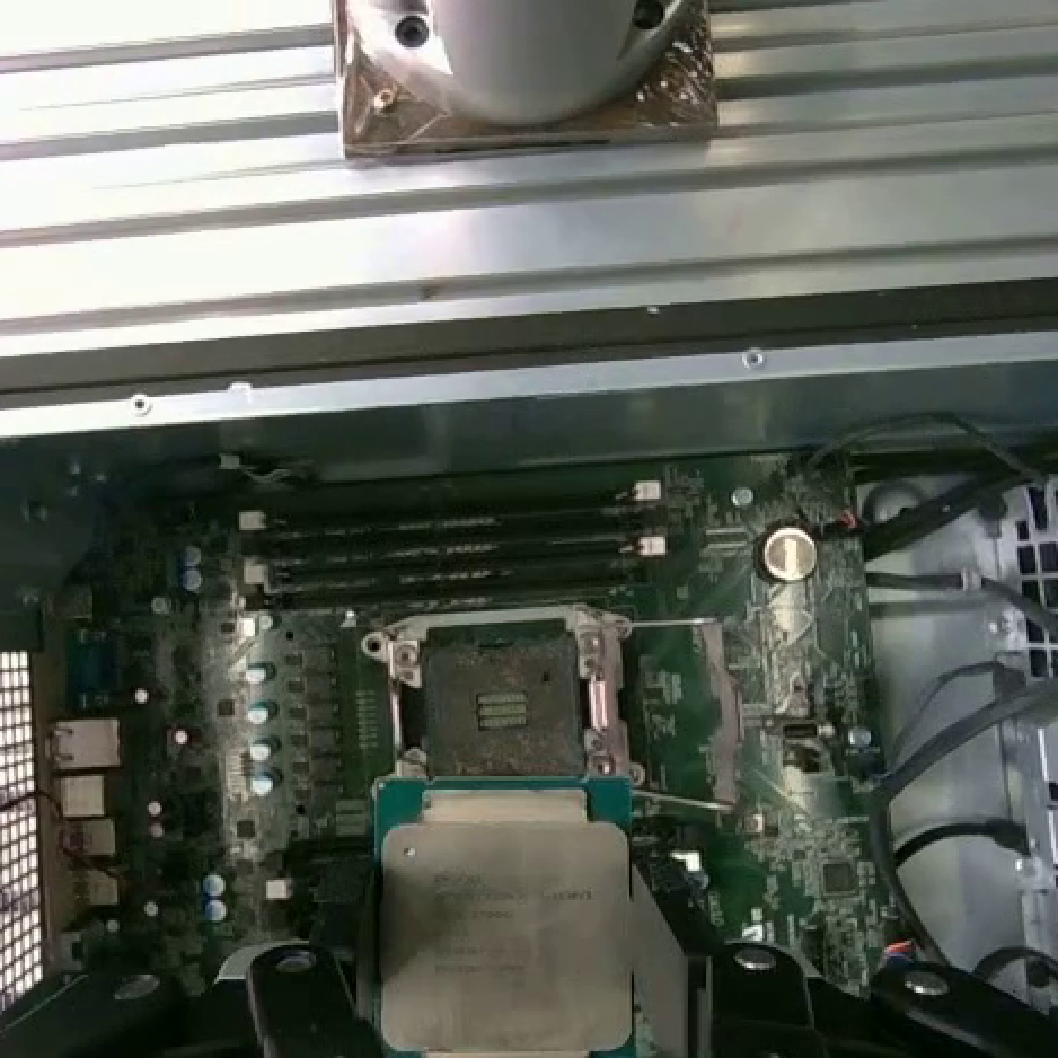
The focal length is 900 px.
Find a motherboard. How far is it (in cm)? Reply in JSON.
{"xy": [280, 644], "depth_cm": 34.4}
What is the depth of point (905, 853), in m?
0.335
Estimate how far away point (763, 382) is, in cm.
20.3
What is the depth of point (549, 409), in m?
0.257
